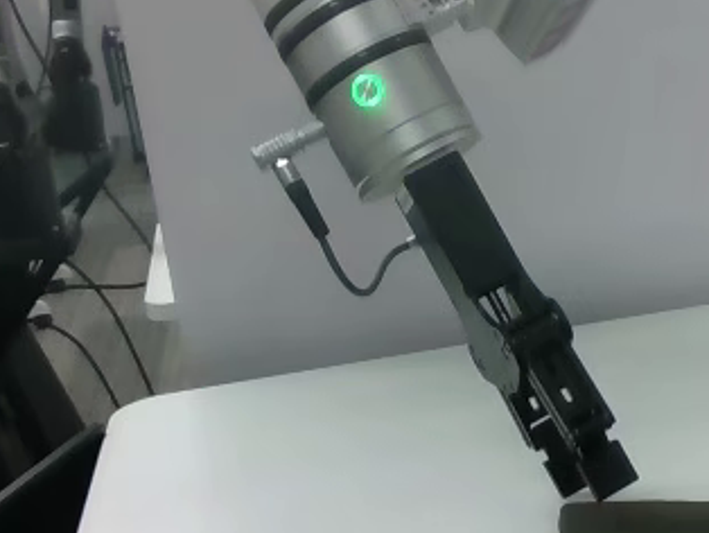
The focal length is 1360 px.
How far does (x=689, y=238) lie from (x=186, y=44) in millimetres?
326

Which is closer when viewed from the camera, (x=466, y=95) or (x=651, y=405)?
(x=651, y=405)

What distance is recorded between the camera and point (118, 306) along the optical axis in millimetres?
1815

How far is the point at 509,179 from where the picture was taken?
82.9cm

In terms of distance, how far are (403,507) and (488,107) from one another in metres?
0.287

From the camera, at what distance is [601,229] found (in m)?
0.839

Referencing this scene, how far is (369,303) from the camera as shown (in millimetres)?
851

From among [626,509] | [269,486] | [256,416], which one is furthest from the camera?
[256,416]

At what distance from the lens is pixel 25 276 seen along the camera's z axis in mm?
1517

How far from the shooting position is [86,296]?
70.97 inches

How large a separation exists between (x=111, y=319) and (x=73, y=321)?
0.157ft

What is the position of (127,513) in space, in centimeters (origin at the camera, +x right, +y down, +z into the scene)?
(-10.9, 12.0, 66.9)

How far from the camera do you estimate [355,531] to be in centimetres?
60.9

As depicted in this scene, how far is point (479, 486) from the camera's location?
0.632m

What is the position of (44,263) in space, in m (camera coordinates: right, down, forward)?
(-0.331, -0.003, 1.505)

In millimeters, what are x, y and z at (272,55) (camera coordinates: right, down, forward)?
(-47, -122, 803)

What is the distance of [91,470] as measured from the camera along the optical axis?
2.522ft

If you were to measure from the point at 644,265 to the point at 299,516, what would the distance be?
1.048 ft

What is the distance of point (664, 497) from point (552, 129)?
0.297m

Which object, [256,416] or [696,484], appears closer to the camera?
[696,484]

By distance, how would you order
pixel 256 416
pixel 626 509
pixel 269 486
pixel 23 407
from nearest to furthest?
pixel 626 509
pixel 269 486
pixel 256 416
pixel 23 407

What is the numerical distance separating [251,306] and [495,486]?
0.268m

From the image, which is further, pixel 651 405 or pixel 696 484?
pixel 651 405
